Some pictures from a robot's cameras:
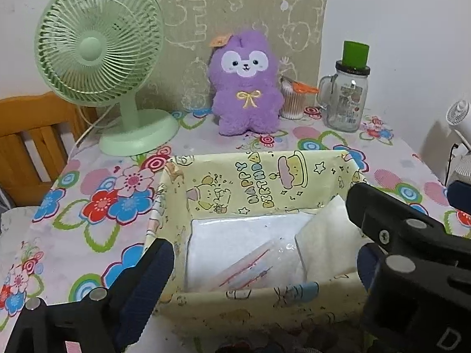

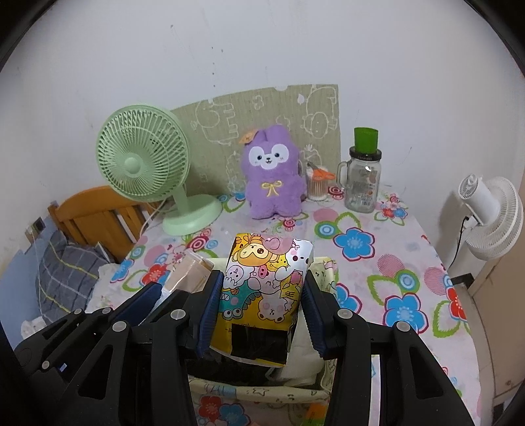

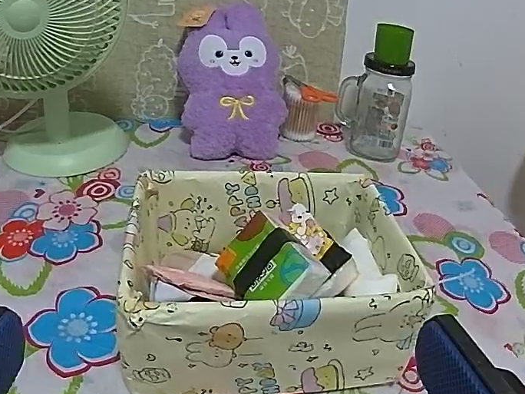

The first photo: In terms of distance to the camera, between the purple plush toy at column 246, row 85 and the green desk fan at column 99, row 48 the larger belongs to the purple plush toy.
